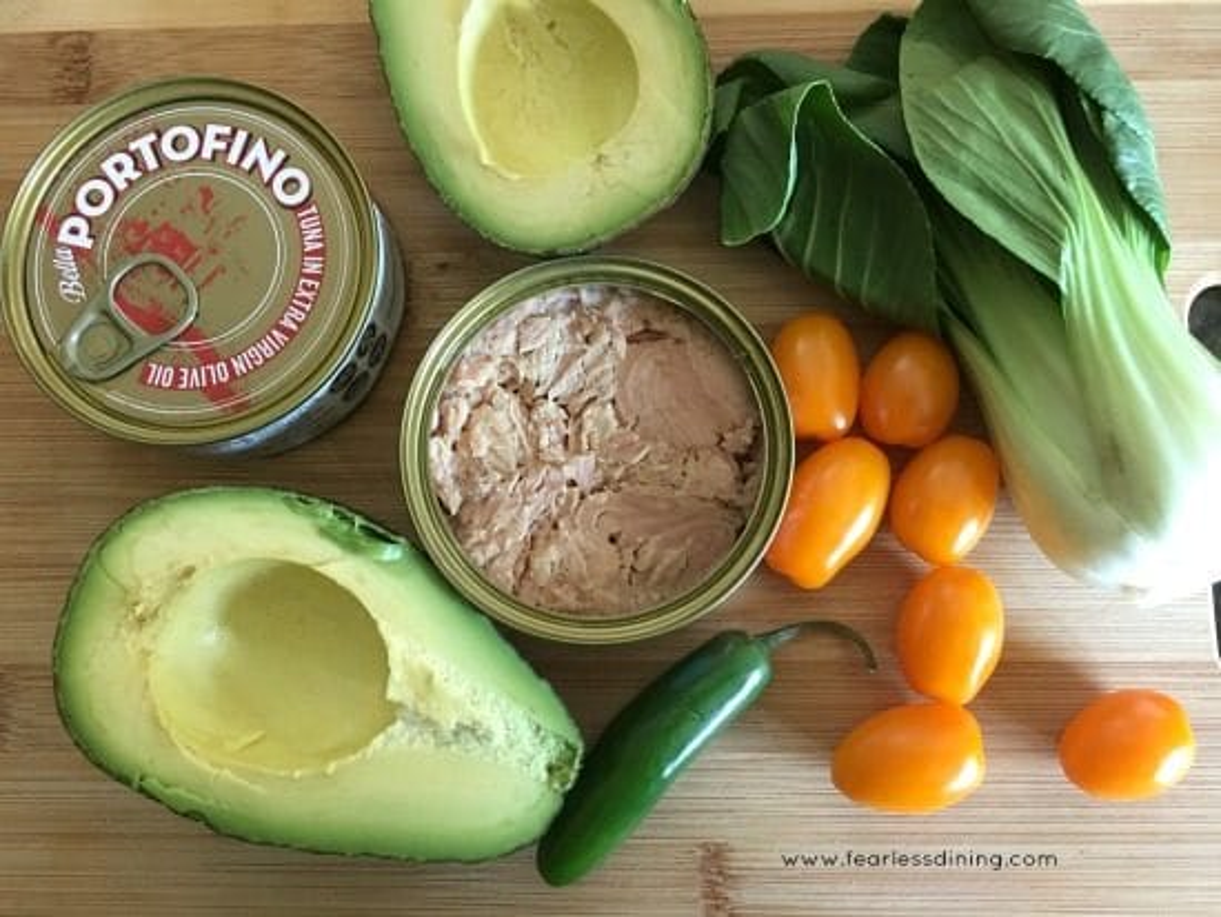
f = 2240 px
The orange cherry tomato near [831, 511]: how wide? In cm, please. 2.0
Would the avocado half near [307, 684] make it through a 4 cm-wide passage? Yes or no? No
To pick up the open tuna can near [596, 449], how wide is it across? In cm, please. 8.5
What's the end-to-end length of the jalapeño pepper? In cm, please. 8.4
So which is larger, the orange cherry tomato near [831, 511] or else the avocado half near [307, 684]? avocado half
Roughly how long would you say the pull tab ring is? In cm, please. 3.2
Camera distance of the orange cherry tomato near [831, 511]? In cm, please. 48.7
